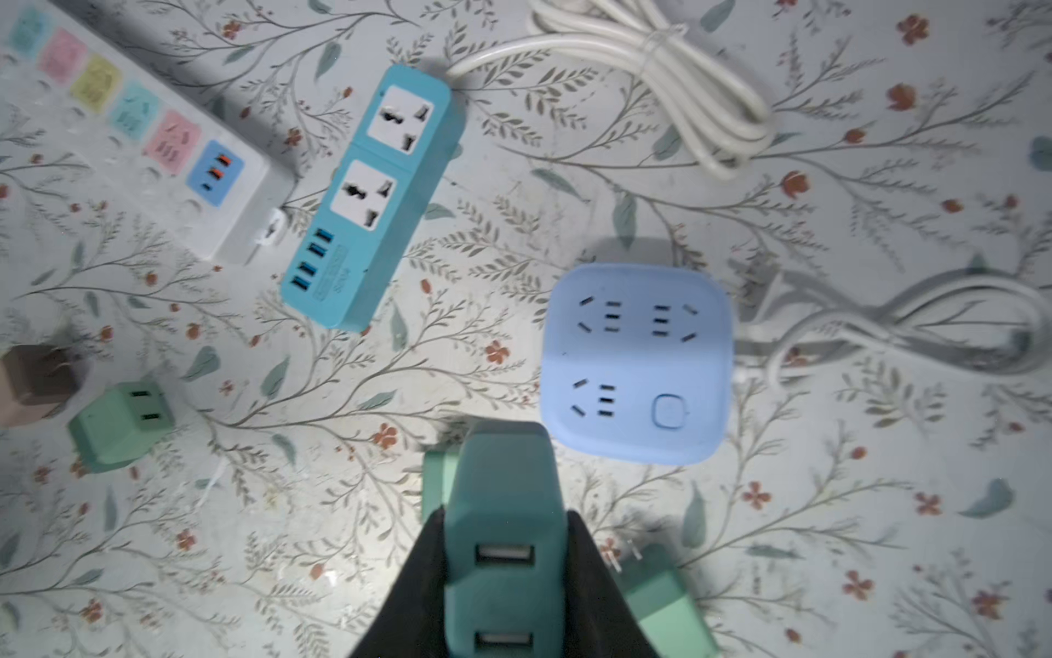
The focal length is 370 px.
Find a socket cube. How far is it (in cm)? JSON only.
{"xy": [638, 359], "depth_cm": 19.6}
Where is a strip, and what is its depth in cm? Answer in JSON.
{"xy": [370, 199], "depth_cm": 22.7}
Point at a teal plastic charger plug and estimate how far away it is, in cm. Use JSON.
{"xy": [504, 569], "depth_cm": 7.5}
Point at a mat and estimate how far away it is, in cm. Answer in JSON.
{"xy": [854, 512], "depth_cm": 20.0}
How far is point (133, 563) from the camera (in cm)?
26.3
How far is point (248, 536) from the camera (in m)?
0.252
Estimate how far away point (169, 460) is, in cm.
26.6
